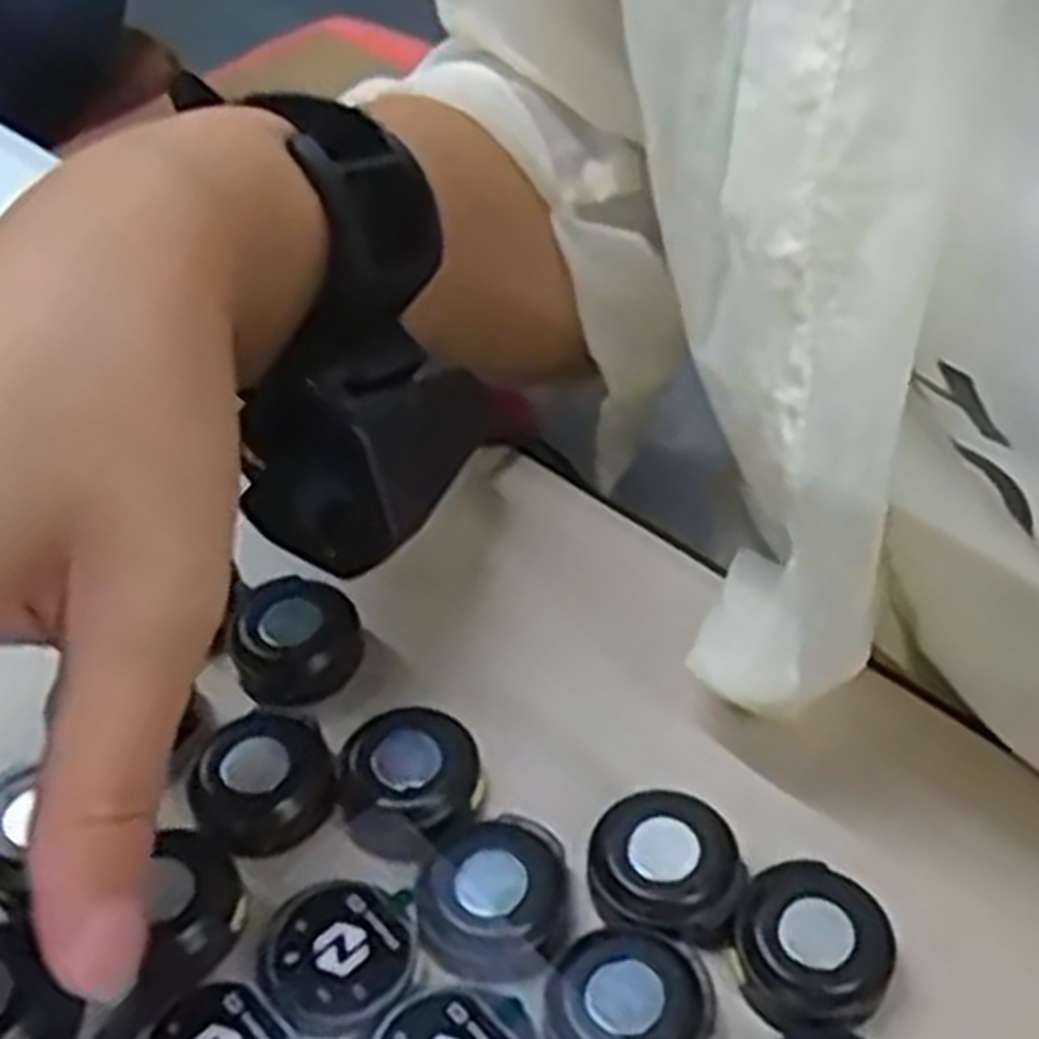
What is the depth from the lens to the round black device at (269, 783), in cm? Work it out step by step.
Edges: (185, 785), (335, 785)
True span across the view ~ 3.1 cm
Span in the image = 335 - 185 = 150 px
Focal length ~ 1340 px
Distance = focal length * true span / span in the image = 1340 * 3.1 / 150 = 27.7 cm
